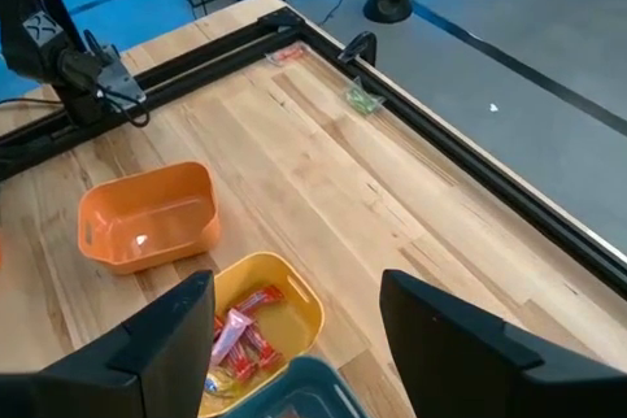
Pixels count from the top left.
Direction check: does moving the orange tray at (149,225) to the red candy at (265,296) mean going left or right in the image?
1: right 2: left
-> 1
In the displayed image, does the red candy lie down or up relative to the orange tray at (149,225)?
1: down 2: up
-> 1
